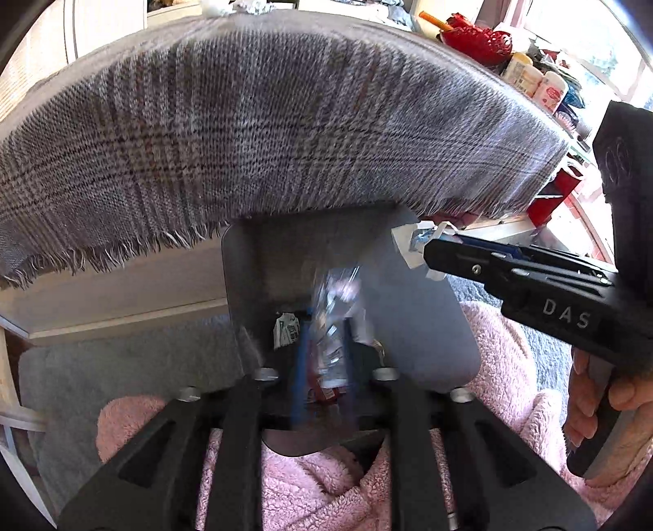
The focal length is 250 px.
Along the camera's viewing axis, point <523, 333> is 30.9 cm out.
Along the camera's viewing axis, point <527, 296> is 7.0 cm out.
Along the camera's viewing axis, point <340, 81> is 10.9 cm out.
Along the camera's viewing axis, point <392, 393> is 6.7 cm out.
